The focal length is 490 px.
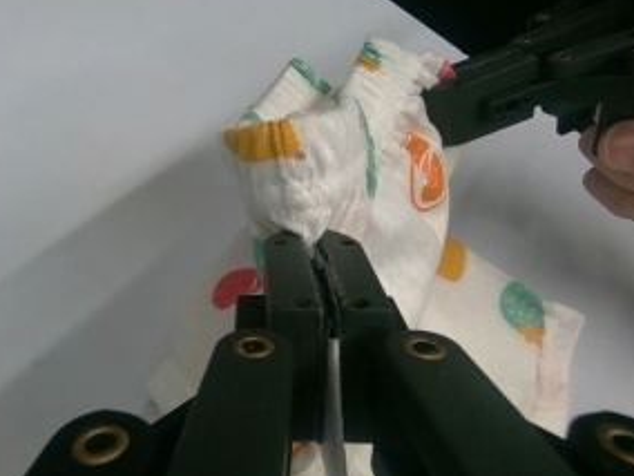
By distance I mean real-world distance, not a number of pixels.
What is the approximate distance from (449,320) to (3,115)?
20.3 cm

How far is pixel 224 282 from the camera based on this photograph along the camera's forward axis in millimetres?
170

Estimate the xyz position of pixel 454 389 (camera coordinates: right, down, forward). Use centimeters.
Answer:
(1.7, 2.0, 6.4)

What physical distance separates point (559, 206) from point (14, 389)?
313mm

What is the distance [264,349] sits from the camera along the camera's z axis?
72 millimetres

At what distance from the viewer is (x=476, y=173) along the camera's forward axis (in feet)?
0.99

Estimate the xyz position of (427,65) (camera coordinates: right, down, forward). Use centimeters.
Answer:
(3.8, -6.0, 17.5)

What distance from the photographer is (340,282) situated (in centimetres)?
8.7

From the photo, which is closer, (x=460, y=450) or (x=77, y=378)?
(x=460, y=450)

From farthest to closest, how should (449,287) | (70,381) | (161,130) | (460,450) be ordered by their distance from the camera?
(449,287), (161,130), (70,381), (460,450)

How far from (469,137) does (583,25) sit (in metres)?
0.06

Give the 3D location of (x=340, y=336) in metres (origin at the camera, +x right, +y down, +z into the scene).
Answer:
(0.004, 0.016, 0.080)

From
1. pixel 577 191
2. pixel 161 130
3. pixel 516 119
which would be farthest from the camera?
pixel 577 191

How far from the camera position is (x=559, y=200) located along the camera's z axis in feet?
1.08

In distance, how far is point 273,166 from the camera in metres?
0.11

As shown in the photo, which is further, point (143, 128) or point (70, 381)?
point (143, 128)

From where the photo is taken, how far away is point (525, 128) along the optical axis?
37.0 centimetres

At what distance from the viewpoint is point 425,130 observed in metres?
0.17

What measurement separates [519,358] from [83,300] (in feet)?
0.60

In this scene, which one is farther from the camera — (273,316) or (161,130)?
(161,130)

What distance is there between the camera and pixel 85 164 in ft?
0.59

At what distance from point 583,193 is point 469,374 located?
327mm

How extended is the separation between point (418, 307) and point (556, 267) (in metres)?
0.17
